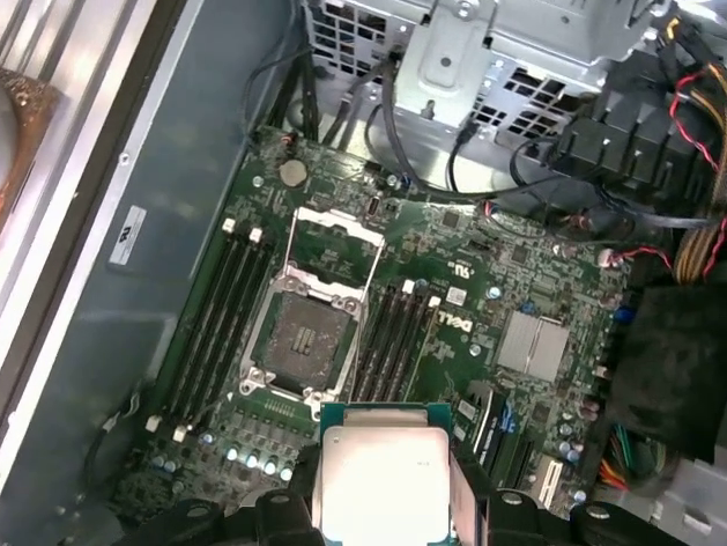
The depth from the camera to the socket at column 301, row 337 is thirty-three centimetres.
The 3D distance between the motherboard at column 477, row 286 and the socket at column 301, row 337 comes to thirteen centimetres.
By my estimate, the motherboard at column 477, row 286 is thirty-four centimetres from the camera.
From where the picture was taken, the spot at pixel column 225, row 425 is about thirty-two centimetres away.
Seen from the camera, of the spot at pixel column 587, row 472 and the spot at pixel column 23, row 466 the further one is the spot at pixel column 587, row 472.
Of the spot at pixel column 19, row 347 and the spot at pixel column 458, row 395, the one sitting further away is the spot at pixel column 458, row 395.
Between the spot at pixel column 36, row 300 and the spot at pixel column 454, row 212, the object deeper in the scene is the spot at pixel column 454, row 212.
